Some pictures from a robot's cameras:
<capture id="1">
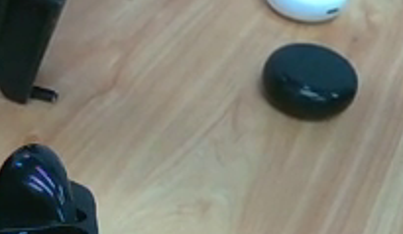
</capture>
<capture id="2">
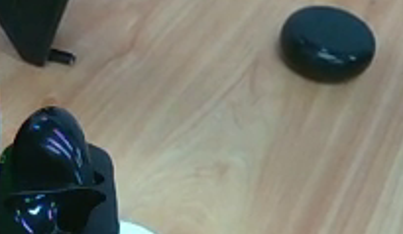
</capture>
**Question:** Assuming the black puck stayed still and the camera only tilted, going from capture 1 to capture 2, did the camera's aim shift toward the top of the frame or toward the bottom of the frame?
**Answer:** Toward the bottom of the frame.

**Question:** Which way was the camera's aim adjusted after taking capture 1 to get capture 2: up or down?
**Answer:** Down.

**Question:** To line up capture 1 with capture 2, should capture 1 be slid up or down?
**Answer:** Up.

